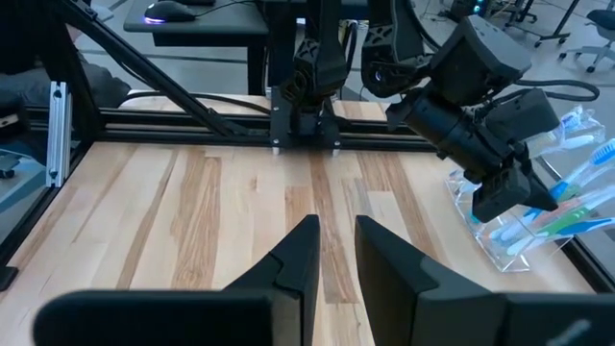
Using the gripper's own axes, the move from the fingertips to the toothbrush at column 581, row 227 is 298 millimetres to the right, 124 millimetres down and 211 millimetres forward.
